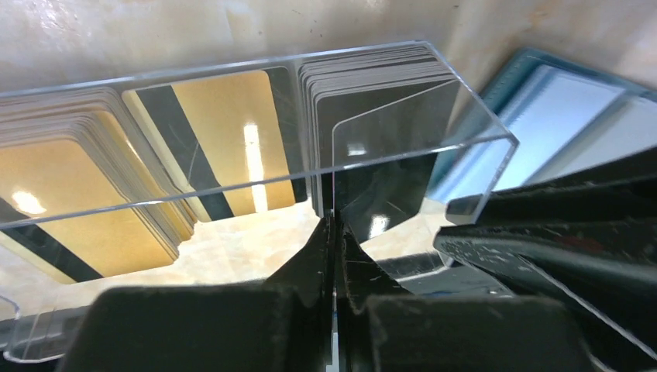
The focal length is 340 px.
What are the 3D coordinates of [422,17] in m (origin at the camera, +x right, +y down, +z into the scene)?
(0.035, -0.066, 0.131)

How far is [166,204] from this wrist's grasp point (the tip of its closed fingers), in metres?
0.079

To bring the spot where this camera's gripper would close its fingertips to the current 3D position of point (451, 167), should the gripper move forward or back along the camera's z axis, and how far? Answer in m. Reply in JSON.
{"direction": "forward", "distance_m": 0.057}

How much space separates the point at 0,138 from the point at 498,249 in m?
0.171

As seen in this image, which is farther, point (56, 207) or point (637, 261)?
point (56, 207)

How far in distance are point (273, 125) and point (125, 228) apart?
0.256ft

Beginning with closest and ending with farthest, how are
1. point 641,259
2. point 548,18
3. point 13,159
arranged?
point 641,259 < point 13,159 < point 548,18

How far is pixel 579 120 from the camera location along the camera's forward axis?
185 mm

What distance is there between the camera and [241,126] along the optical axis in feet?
0.442

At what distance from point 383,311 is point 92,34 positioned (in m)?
0.130

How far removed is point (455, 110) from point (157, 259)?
0.151m

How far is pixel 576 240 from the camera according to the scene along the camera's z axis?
10.0cm

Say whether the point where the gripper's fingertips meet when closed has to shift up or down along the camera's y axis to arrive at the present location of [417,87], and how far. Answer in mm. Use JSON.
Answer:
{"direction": "up", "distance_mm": 55}

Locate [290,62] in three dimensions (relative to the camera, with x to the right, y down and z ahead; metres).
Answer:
(-0.017, -0.048, 0.131)

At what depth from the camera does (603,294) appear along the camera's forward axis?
0.110 meters

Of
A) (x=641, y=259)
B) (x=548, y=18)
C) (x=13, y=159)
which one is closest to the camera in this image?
(x=641, y=259)

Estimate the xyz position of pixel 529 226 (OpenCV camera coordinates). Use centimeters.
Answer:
(6.7, 1.4, 11.4)

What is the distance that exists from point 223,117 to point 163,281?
163 millimetres

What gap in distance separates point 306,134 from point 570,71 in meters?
0.132

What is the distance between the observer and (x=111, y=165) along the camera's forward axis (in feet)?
0.397

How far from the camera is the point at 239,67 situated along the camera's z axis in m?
0.128

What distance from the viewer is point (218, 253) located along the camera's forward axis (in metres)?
0.226

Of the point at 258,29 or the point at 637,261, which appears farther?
the point at 258,29

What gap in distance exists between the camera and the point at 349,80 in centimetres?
12.2

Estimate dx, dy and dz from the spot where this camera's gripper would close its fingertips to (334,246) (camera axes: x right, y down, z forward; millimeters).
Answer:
(0, 0, -41)

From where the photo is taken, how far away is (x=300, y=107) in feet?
0.436

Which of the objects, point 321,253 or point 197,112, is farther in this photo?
point 197,112
